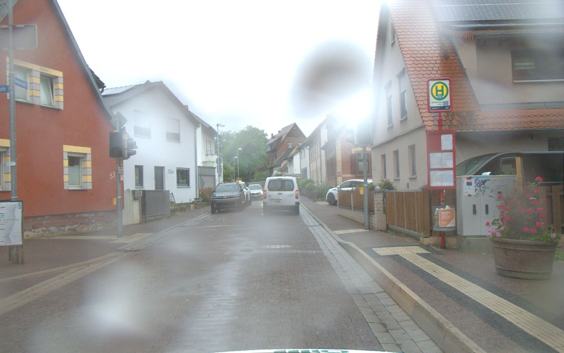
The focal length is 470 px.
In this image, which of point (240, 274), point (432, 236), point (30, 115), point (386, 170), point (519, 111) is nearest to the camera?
point (240, 274)

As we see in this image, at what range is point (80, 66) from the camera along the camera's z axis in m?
16.3

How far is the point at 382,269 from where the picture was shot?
7225 mm

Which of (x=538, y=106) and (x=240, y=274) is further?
(x=538, y=106)

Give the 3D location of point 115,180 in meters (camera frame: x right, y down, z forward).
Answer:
(-6.38, 0.24, 17.74)

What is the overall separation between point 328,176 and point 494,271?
125 feet

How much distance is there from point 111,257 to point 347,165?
92.1 feet

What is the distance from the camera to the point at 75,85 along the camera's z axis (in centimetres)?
1608

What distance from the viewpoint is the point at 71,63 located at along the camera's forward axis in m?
16.0

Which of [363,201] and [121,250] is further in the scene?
[363,201]

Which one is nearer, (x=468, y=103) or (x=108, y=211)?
(x=468, y=103)

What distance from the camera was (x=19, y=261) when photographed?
383 inches

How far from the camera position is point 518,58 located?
13985 mm

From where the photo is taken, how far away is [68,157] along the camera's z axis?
15.6 metres

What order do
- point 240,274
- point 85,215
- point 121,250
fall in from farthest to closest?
point 85,215, point 121,250, point 240,274

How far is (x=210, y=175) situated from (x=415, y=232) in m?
39.3

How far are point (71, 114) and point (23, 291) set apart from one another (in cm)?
988

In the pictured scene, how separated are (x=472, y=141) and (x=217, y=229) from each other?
28.5ft

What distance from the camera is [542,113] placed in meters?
13.5

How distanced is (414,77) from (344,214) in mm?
7052

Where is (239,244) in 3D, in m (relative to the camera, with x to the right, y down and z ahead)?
(-1.18, 1.70, 11.91)

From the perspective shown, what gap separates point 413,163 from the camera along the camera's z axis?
15.8 metres

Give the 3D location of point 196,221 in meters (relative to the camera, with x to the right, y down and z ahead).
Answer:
(-3.99, 2.03, 20.95)
